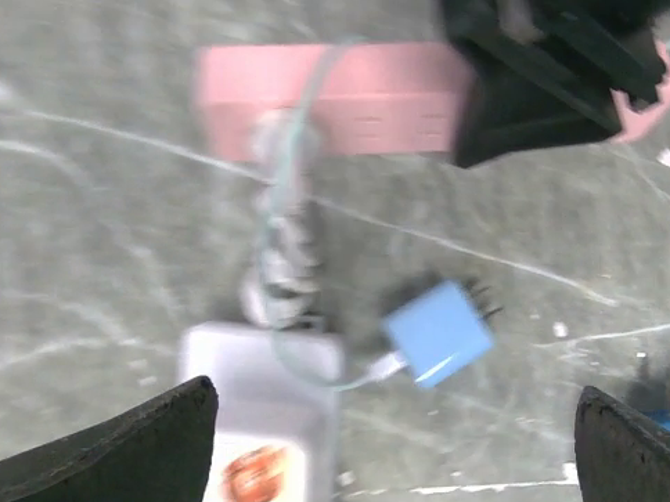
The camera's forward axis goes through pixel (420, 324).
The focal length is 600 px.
Question: Vector, fingertips to the plug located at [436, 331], camera axes x right, y up, z forward, inches.
Answer: 0.6, 0.6, 5.6

